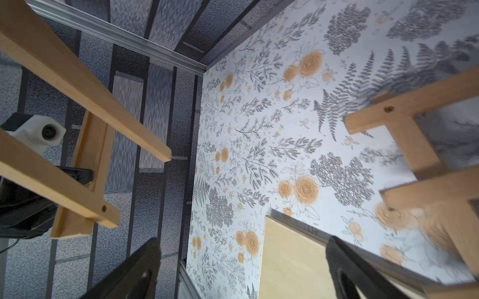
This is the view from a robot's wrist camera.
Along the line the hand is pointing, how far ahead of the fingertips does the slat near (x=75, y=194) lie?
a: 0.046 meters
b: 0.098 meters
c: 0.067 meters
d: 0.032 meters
c
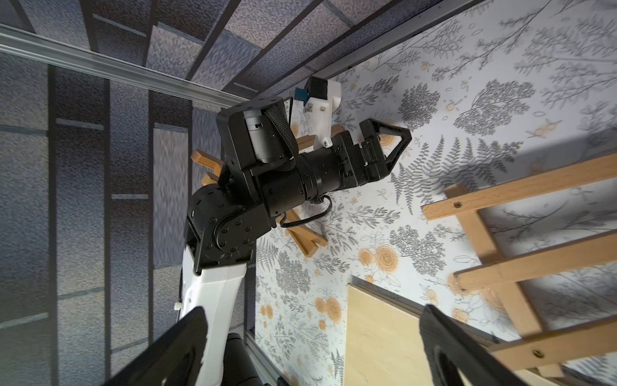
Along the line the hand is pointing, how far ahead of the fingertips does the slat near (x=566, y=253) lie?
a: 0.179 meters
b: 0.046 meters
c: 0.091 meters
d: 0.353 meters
c
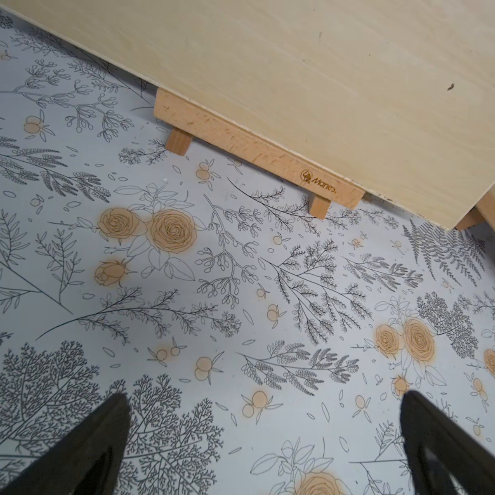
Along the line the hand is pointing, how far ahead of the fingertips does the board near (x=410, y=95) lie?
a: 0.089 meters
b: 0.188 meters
b
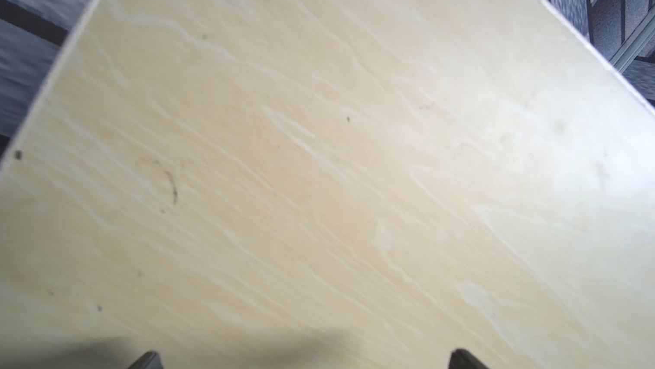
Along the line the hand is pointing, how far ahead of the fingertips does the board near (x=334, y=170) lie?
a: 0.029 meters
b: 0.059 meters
b
